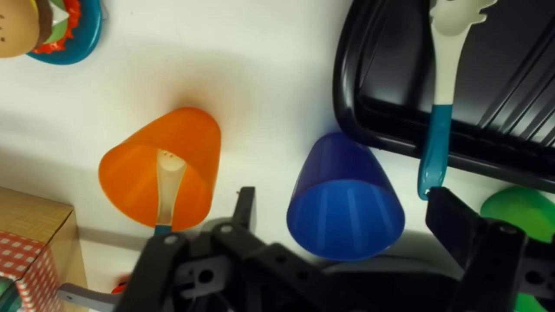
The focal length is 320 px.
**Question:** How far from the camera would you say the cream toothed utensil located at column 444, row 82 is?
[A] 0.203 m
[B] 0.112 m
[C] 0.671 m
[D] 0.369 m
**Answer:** [A] 0.203 m

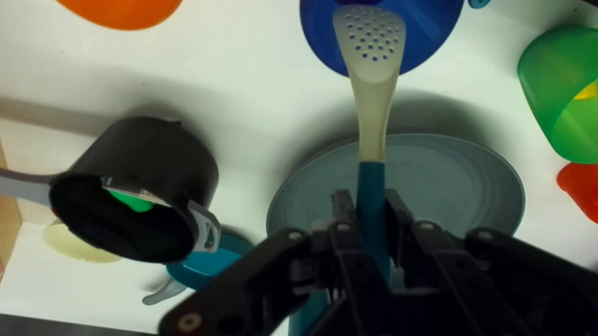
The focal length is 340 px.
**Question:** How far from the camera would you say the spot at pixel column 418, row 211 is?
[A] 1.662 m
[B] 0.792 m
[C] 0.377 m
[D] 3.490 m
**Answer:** [C] 0.377 m

